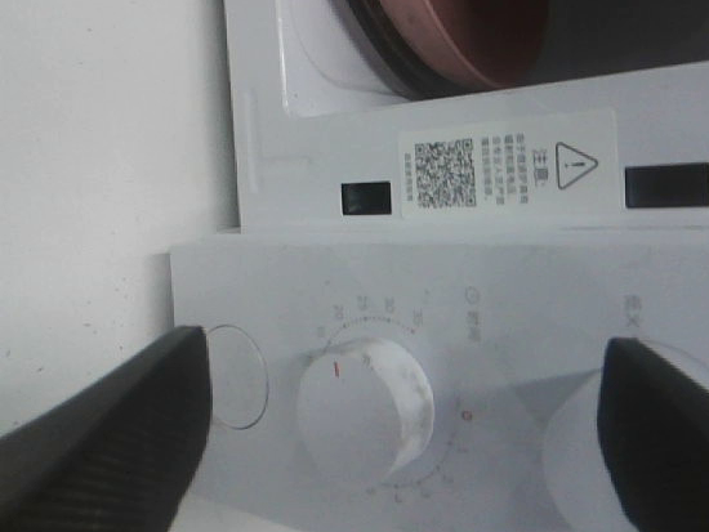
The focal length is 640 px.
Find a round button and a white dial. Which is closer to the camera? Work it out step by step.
Round button: pixel (237, 378), depth ≈ 22.5 cm
White dial: pixel (368, 415), depth ≈ 17.5 cm
Depths: 17.5 < 22.5
Closer: white dial
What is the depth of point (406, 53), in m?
0.296
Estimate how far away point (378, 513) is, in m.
0.195
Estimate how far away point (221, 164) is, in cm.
27.8
